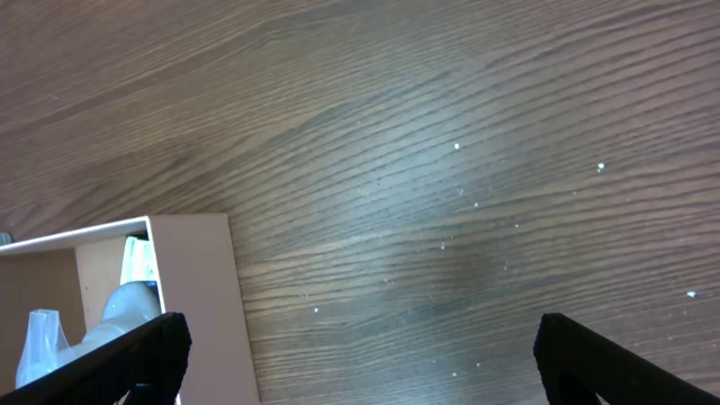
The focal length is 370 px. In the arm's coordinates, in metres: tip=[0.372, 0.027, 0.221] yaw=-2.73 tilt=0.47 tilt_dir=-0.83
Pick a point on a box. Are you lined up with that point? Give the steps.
Box: pixel (59, 268)
Where the gripper would land: (401, 245)
Offset right in the image: about -0.343 m
Offset up in the image: about -0.029 m
Image right, in the arm's axes = (cos(yaw), sin(yaw)) = (cos(-2.73), sin(-2.73)) = (-0.916, -0.400)
Image up, in the arm's axes = (-sin(yaw), cos(yaw)) = (0.400, -0.916)
Move = offset right * image right + offset up * image up = -0.343 * (-0.916, -0.400) + (-0.029) * (0.400, -0.916) = (0.303, 0.164) m
Goal = tip + move = (0.372, 0.027) + (0.303, 0.164) = (0.675, 0.191) m
Distance to move = sqrt(0.303^2 + 0.164^2) = 0.345 m
Lined up (within 0.02 m)? 0.345 >= 0.02, so no
